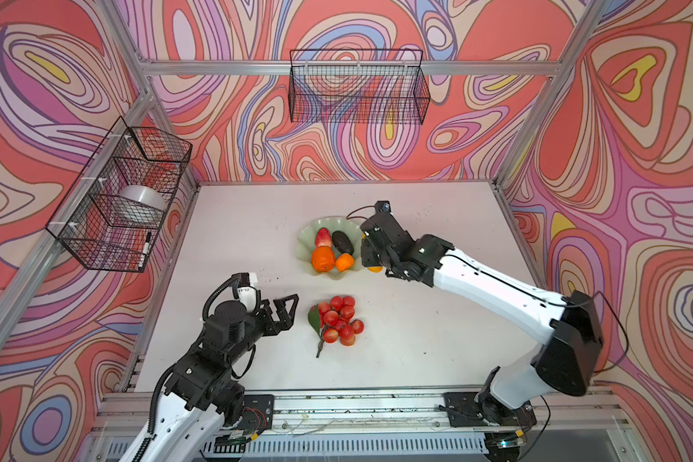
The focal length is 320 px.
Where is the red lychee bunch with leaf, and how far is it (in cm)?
(334, 320), 82.5 cm
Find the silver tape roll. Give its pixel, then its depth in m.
(137, 198), 0.755 m
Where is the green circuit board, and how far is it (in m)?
(224, 443), 0.721 m
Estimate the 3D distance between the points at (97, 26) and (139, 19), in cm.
10.1
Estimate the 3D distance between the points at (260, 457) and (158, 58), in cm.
104.7
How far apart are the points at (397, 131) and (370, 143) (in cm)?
10.3
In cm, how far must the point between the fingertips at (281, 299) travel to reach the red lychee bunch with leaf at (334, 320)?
15.3
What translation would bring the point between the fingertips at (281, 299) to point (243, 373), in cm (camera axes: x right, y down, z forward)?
-5.6, 11.3, -13.0
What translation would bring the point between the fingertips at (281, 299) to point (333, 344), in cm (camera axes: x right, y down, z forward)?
12.3, 12.9, 5.1
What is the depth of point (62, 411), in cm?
65.1
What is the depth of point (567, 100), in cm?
93.6
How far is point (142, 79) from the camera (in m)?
0.920
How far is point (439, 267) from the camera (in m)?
0.530
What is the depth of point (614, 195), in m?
0.763
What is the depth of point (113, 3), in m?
0.792
